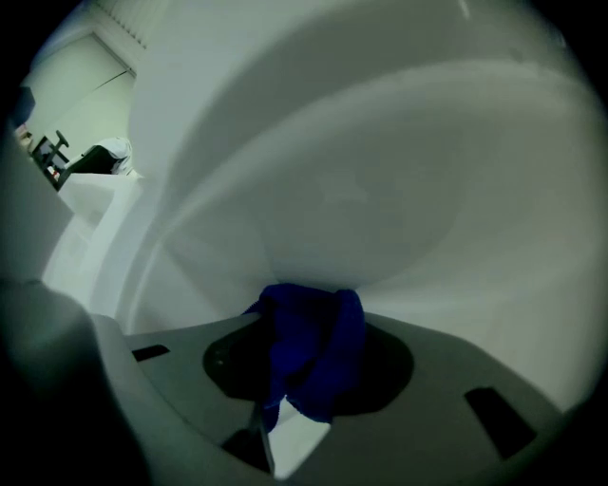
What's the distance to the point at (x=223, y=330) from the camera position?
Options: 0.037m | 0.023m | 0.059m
0.059m
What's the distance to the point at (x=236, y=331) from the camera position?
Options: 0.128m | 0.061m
0.061m
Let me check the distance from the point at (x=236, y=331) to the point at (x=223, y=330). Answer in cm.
0.6cm
